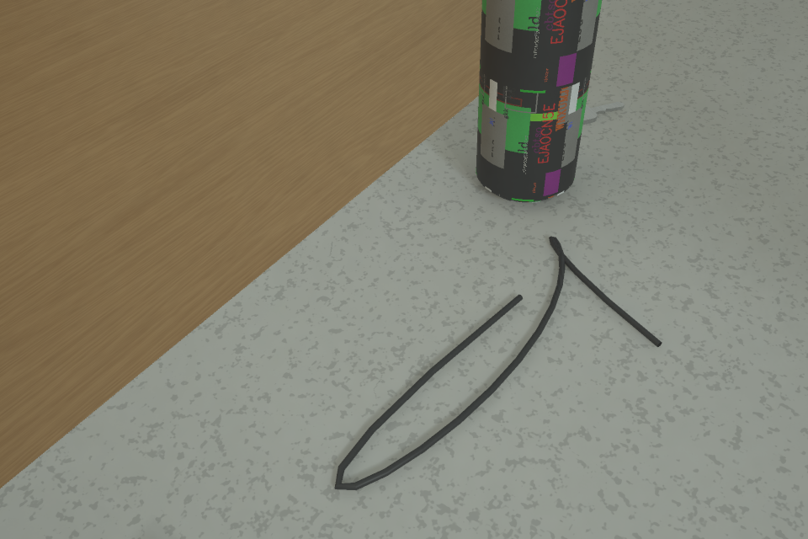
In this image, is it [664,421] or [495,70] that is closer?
[664,421]

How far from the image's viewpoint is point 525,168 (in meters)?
0.402

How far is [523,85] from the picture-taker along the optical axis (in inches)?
14.48

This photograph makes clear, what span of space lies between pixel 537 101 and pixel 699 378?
6.42 inches

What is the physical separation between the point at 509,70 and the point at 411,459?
20.5 cm

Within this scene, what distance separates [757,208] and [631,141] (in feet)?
0.312

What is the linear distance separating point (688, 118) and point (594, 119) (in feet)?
0.216

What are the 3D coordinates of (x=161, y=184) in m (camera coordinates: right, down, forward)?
(-0.686, -0.239, 1.959)

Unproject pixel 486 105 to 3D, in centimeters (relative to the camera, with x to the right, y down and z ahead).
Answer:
(4.7, -9.3, 39.3)

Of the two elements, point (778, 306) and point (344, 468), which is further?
point (778, 306)

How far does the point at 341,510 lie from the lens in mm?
284

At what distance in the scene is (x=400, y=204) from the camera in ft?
1.415

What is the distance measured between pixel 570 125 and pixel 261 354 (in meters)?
0.210

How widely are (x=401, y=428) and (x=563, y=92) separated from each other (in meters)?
0.196

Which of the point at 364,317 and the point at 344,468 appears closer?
the point at 344,468

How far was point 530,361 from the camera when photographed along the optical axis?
336mm

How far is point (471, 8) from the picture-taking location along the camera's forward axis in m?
2.749

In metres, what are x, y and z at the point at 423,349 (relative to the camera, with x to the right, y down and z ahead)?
(0.010, 0.040, 0.345)

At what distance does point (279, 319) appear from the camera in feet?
1.194

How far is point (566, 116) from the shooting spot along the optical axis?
1.256 ft

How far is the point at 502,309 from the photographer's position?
1.175 feet
